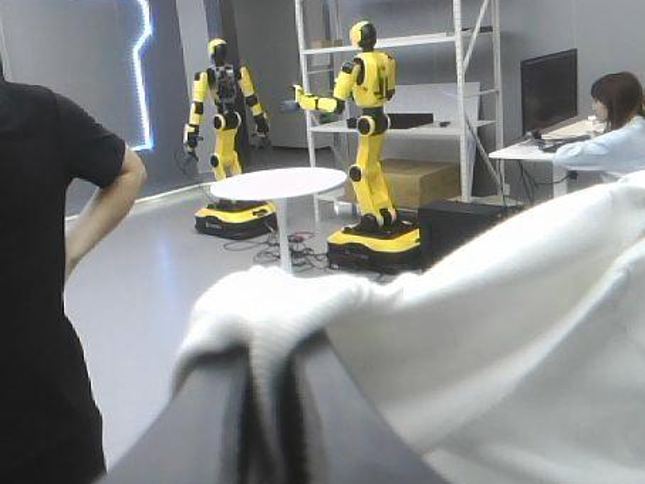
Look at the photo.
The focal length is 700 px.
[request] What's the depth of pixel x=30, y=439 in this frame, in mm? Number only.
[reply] 1186
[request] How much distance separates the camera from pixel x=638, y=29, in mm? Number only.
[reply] 3631
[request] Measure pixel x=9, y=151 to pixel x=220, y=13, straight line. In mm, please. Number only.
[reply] 4161
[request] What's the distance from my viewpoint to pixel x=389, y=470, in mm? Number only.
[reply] 76
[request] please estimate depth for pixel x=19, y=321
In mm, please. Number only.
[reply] 1104
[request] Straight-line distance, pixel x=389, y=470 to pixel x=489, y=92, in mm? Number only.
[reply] 4338
